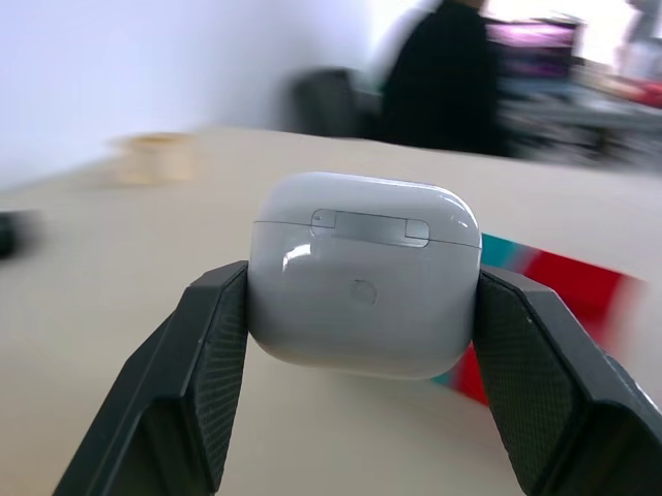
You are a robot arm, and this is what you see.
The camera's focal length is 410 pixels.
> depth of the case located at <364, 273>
~8.9 cm
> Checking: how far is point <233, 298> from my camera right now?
~8.6 cm
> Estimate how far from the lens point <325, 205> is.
~9.1 cm
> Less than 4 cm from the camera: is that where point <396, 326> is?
Nope
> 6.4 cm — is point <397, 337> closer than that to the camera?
Nope
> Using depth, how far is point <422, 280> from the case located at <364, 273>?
~1.2 cm
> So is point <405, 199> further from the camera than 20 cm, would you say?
Nope
